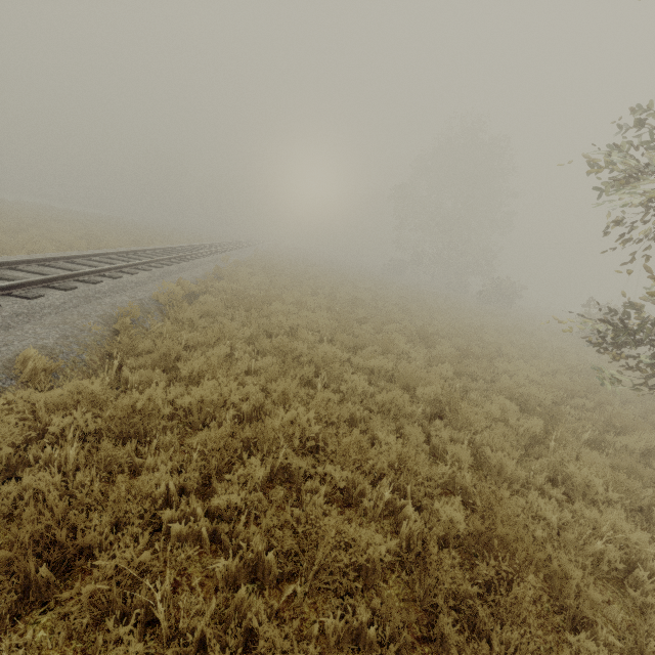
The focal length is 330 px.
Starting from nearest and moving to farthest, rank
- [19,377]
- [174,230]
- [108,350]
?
[19,377] < [108,350] < [174,230]

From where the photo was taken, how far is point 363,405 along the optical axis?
6273mm

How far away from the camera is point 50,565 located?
8.17ft

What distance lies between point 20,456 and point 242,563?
104 inches

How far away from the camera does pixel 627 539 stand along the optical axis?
13.1ft

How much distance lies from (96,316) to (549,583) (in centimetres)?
840

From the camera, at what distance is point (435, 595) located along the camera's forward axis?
2.97 metres

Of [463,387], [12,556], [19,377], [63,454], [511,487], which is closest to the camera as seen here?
[12,556]

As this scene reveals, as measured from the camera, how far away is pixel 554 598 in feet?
10.7

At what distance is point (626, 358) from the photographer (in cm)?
735

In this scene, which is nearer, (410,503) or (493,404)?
(410,503)

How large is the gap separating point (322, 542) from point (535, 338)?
763 inches

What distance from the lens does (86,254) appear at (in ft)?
37.0

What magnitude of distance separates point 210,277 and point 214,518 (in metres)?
11.2

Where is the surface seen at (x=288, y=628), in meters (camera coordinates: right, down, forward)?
(-0.28, 2.14, 2.32)

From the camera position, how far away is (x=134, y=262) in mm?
11578

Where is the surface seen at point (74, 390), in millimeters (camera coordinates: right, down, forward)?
(-3227, 802, 4172)

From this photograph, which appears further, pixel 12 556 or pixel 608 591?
pixel 608 591

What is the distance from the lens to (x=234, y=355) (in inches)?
295

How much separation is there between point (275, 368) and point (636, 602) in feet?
17.0

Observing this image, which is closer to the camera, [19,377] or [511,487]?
[19,377]

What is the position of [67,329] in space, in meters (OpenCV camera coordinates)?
(-4.74, 0.03, 5.96)
